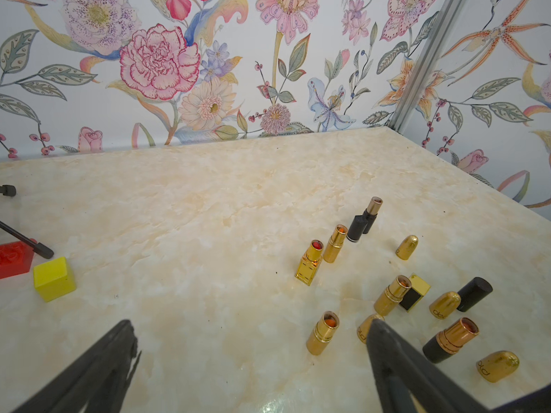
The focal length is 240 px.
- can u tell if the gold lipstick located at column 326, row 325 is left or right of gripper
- right
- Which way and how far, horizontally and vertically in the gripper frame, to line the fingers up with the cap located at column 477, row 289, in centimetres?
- 28.4 centimetres to the right; 14.2 centimetres down
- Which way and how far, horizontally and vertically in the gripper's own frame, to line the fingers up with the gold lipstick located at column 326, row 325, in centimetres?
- 7.1 centimetres to the right; 11.4 centimetres down
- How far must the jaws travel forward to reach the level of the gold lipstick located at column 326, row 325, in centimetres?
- roughly 8.7 centimetres
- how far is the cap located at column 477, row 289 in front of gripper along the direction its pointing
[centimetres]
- roughly 15.6 centimetres
